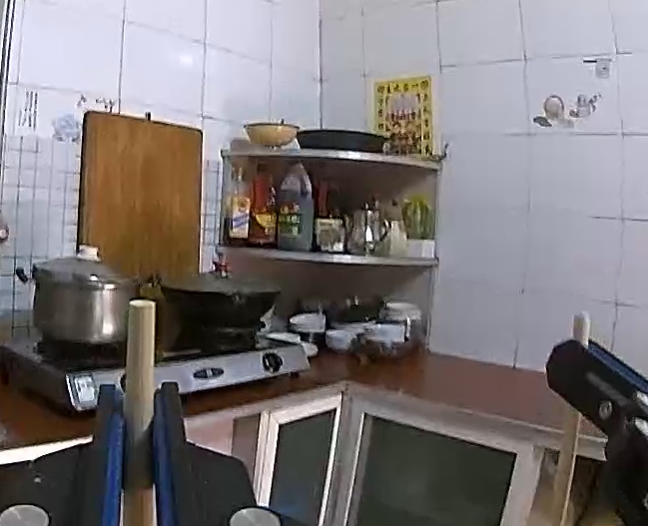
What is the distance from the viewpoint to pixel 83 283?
3.993ft

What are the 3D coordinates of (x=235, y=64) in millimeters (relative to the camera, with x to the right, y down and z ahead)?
(-287, -690, 2060)

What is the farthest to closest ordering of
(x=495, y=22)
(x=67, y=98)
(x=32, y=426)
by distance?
1. (x=495, y=22)
2. (x=67, y=98)
3. (x=32, y=426)

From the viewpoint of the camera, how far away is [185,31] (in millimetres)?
1875

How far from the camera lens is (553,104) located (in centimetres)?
188.7

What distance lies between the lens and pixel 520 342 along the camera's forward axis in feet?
6.473

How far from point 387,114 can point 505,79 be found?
0.486m

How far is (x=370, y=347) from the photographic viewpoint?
6.425 ft

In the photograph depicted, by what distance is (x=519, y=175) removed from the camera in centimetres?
197.3

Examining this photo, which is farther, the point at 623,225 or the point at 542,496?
the point at 623,225

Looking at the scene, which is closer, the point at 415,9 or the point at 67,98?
the point at 67,98

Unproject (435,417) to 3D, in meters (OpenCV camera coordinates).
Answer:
(0.293, 0.376, 1.499)

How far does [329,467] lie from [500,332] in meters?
0.745

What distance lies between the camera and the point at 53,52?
1498 millimetres

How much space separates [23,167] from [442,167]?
1.382 meters

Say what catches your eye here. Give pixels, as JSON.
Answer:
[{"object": "gas stove", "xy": [166, 366]}]

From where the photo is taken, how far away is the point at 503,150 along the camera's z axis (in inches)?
78.78

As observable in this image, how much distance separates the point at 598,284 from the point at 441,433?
74.5cm
